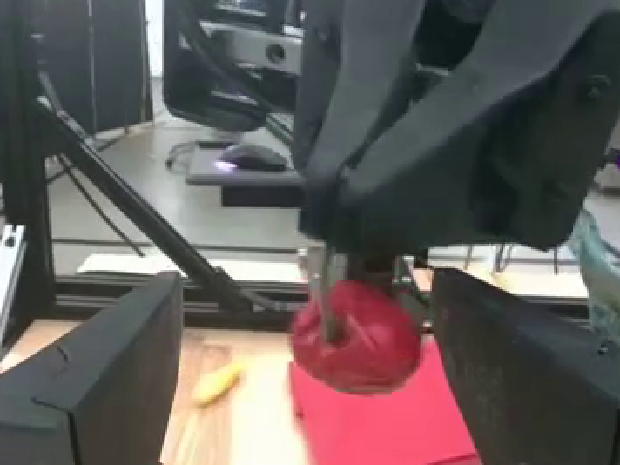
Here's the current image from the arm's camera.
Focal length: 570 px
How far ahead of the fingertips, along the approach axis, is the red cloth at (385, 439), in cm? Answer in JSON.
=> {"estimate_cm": 23.5}
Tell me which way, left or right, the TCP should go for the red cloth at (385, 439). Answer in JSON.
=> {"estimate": "right"}
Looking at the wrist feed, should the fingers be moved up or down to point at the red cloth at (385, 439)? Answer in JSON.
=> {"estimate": "down"}
